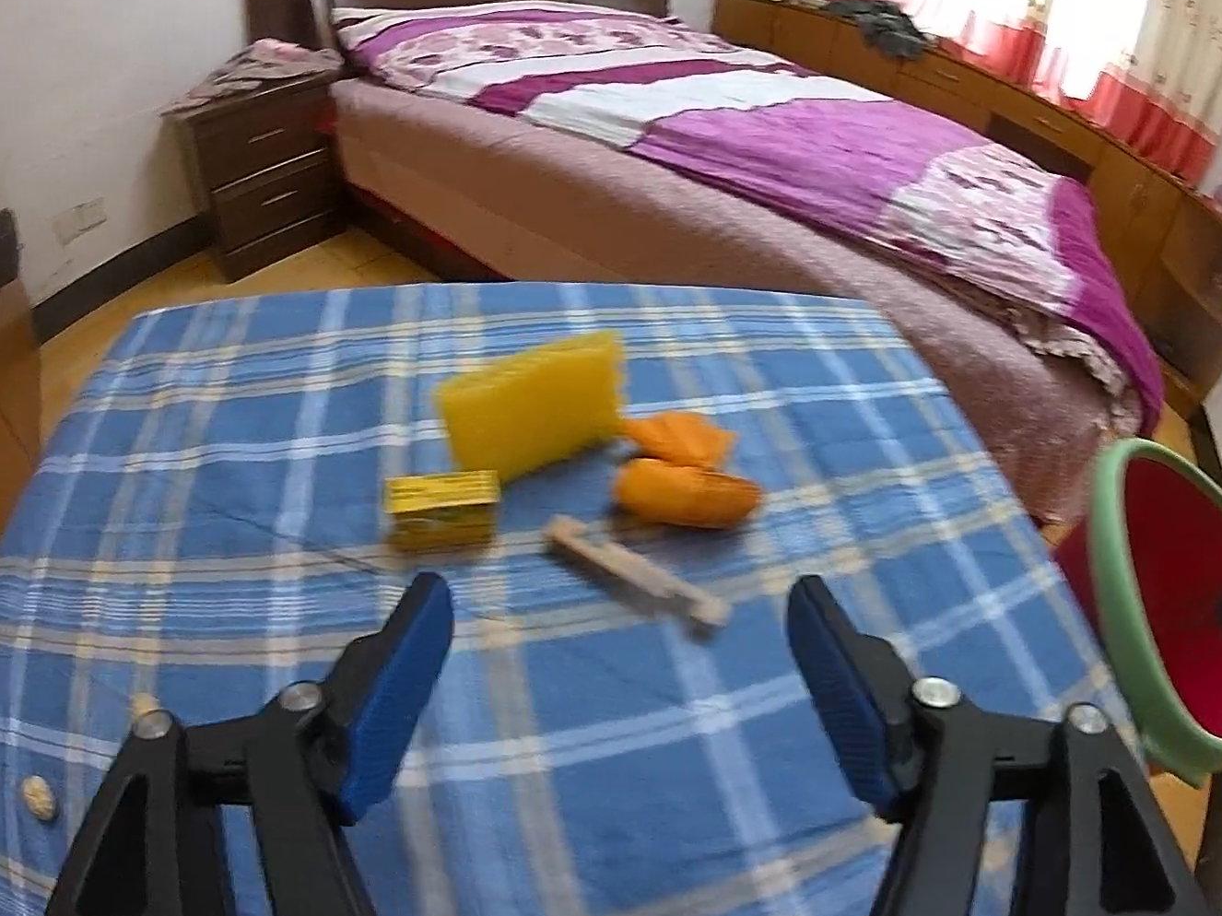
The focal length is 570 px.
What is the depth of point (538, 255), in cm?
101.1
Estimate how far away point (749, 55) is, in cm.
188.1
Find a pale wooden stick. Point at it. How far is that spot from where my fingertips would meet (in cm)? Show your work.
Where the fingertips would meet: at (625, 581), depth ≈ 13.1 cm
Pale wooden stick: at (634, 576), depth ≈ 21.0 cm
Ahead = object depth − fingertip depth = 21.0 − 13.1 = 7.9 cm
Right of the fingertips ≈ 0.3 cm
Down from the fingertips ≈ 1.9 cm
Straight-line distance = √(ahead² + right² + down²) = √(7.9² + 0.3² + 1.9²) = 8.1 cm
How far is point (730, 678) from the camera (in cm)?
19.3
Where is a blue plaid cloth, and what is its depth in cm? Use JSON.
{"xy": [542, 746], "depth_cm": 16.7}
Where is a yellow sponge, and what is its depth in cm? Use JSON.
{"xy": [533, 401], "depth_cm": 22.1}
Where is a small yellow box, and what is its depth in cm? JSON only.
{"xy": [445, 511], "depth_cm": 20.1}
